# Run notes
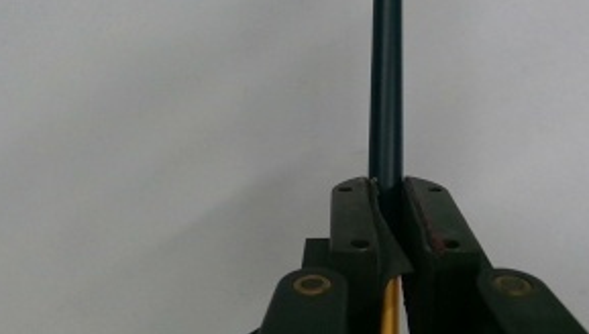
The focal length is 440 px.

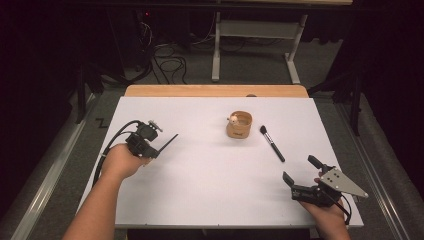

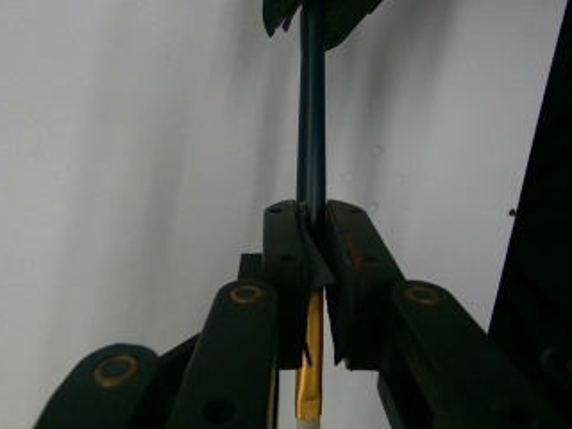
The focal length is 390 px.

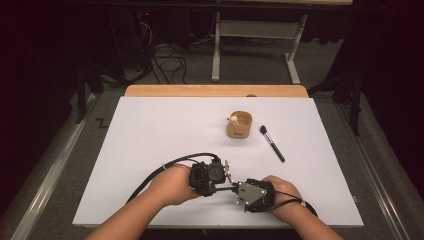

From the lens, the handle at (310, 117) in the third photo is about 92 mm away.
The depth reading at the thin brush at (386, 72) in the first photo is 92 mm.
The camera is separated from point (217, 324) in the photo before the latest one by 61 mm.
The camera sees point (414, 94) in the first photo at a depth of 146 mm.
